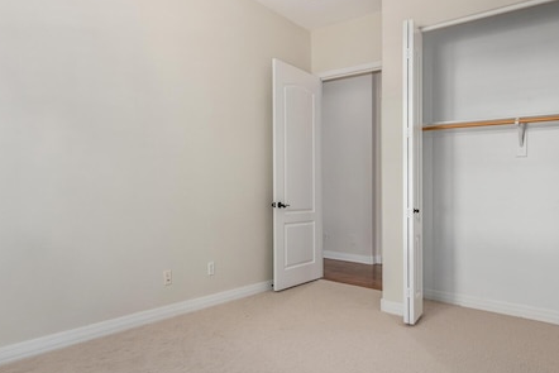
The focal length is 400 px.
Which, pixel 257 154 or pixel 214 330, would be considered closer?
pixel 214 330

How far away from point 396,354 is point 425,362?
0.18 metres

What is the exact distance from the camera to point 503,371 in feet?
7.87

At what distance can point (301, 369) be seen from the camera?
2373 mm

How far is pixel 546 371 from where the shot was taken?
241cm

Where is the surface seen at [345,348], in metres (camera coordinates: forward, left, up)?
(2.70, -0.44, -1.07)

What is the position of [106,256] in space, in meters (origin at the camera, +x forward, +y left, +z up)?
(2.84, 1.24, -0.50)

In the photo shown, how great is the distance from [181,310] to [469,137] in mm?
2958

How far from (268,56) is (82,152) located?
227 centimetres

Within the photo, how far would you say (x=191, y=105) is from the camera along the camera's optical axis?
3.42 m

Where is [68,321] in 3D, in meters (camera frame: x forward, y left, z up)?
(2.64, 1.41, -0.90)

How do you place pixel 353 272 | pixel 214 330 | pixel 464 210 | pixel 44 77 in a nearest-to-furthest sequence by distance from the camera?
pixel 44 77 < pixel 214 330 < pixel 464 210 < pixel 353 272

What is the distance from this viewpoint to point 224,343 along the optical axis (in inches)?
108

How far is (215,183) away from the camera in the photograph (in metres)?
3.66

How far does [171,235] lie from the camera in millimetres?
3276

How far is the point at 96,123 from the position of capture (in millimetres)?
2767

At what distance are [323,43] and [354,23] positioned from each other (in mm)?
452

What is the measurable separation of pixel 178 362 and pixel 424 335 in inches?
67.8

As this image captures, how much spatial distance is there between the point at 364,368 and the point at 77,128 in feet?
7.87

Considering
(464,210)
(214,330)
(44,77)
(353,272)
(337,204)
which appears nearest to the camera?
(44,77)

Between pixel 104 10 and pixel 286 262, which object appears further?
pixel 286 262

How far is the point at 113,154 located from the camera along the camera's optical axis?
2.87 metres
